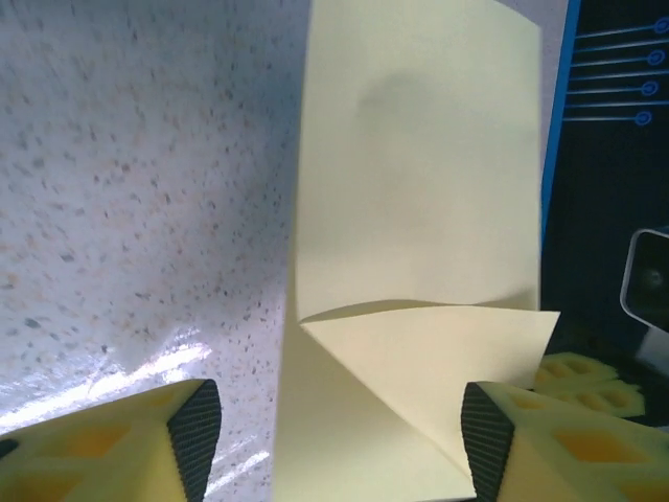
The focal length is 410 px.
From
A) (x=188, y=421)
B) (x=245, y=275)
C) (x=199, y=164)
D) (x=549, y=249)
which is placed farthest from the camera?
(x=549, y=249)

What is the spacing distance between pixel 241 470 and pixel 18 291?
162 mm

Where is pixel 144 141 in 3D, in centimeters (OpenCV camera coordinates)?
(-7.7, -4.4, 16.5)

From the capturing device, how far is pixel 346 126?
117 mm

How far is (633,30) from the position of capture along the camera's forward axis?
520mm

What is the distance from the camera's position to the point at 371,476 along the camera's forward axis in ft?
0.489

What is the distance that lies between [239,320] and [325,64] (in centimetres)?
14.7

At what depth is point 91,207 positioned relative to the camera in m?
0.155

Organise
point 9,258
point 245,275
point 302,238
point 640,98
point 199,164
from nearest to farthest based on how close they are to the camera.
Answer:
point 302,238 → point 9,258 → point 199,164 → point 245,275 → point 640,98

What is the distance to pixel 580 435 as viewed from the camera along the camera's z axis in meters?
0.069

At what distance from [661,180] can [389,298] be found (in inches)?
22.90

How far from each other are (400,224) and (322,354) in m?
0.048

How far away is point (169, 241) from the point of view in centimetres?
18.1

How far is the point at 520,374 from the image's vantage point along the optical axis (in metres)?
0.152

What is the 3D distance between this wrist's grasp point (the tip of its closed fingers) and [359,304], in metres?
0.037

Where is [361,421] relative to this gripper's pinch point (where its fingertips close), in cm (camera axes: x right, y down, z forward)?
(0.8, 2.6, 4.8)

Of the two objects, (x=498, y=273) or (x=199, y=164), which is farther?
(x=199, y=164)

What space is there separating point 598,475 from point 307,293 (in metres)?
0.079

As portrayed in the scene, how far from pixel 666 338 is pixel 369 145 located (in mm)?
161

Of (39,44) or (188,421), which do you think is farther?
(39,44)

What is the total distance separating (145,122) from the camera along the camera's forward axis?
16.4 cm

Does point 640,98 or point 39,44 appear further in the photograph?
point 640,98

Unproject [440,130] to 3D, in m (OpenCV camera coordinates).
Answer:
(0.034, -0.038, 0.129)

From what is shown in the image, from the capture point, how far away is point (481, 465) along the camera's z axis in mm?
81

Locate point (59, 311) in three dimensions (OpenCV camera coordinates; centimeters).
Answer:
(-10.5, 2.3, 15.4)

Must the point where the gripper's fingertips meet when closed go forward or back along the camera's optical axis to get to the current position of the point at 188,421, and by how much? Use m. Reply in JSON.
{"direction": "back", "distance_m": 0.017}

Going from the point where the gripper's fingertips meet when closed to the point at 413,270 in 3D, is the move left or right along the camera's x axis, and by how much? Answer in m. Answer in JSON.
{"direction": "right", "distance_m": 0.024}
